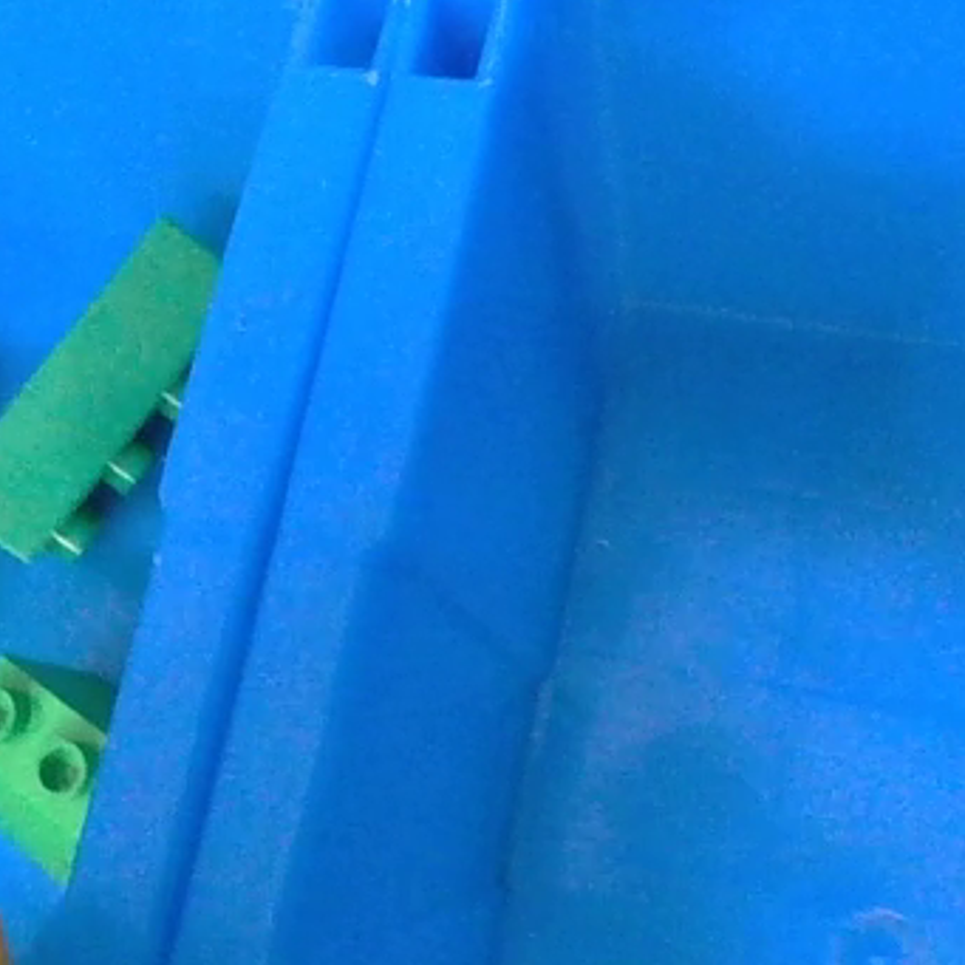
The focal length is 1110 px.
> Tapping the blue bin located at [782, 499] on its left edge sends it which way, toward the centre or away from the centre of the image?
Away from the centre.
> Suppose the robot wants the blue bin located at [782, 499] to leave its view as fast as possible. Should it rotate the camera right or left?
Left.
